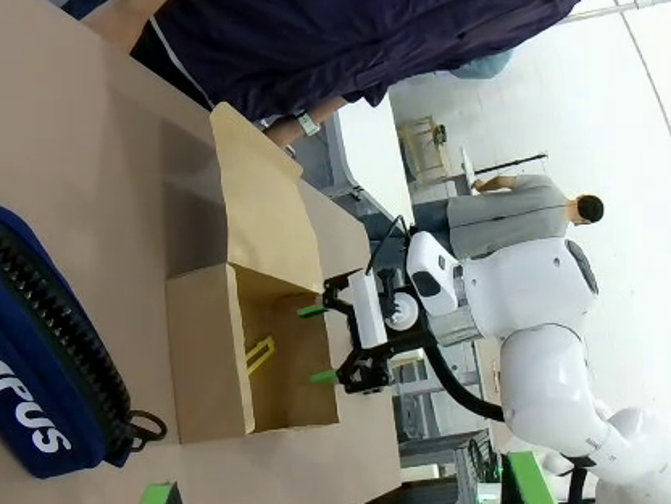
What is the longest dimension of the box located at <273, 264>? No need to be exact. roughly 16 inches
